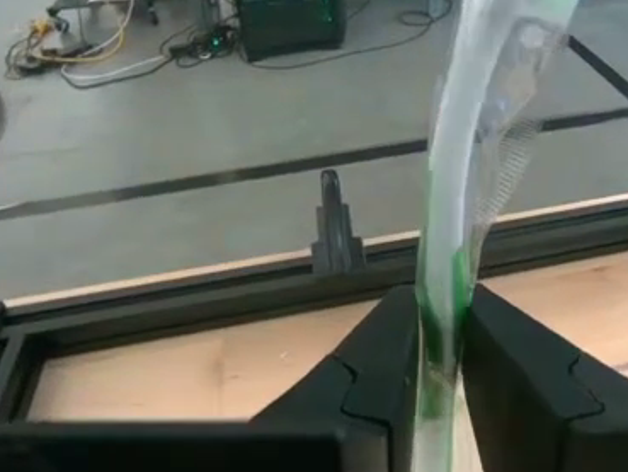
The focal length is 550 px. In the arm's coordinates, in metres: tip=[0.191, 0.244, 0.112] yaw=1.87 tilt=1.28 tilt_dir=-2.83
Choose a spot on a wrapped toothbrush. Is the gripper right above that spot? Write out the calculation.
Wrapped toothbrush: at (499, 101)
Spot straight below the gripper: (442, 305)
Gap right in the image ≈ 0.008 m
Gap up in the image ≈ 0.003 m
Image right, in the arm's axes = (cos(yaw), sin(yaw)) = (cos(1.87), sin(1.87)) = (-0.295, 0.956)
Image up, in the arm's axes = (-sin(yaw), cos(yaw)) = (-0.956, -0.295)
Move = gap right × image right + gap up × image up = 0.008 × (-0.295, 0.956) + 0.003 × (-0.956, -0.295) = (-0.005, 0.007) m
New position = tip + move = (0.191, 0.244) + (-0.005, 0.007) = (0.186, 0.251) m
Distance to move = √((-0.005)² + 0.007²) = 0.009 m
Lined up (within 0.02 m)? 0.009 < 0.02, so yes
